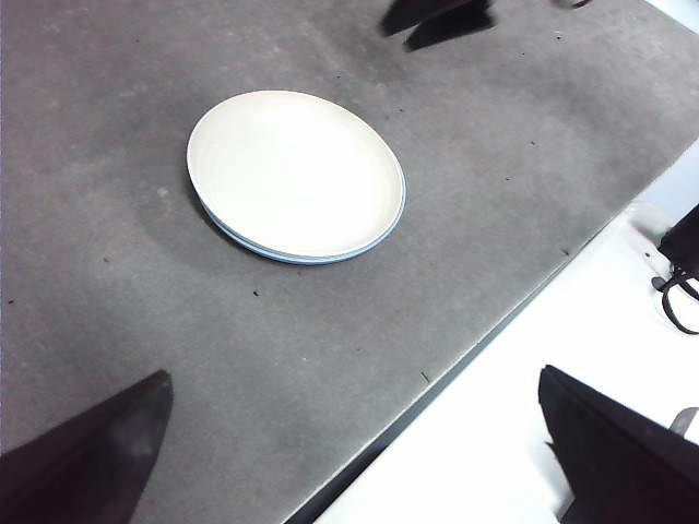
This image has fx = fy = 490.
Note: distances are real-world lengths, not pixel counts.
### Measure the straight-line distance from point 217,332 to point 596,129.
About 536 mm

### Of point 216,169 and point 37,266, is the latter farther from the camera? (Y/N)
N

### How far apart, point to point, are point 111,498 and point 122,150?
About 443 mm

### Which is nearer to the camera, would you say: point 596,129 or point 122,150?
Point 122,150

### What's the camera's distance to point 84,359?
About 364 mm

### Determine whether point 111,498 or point 217,332 is closer to the camera.
Point 111,498

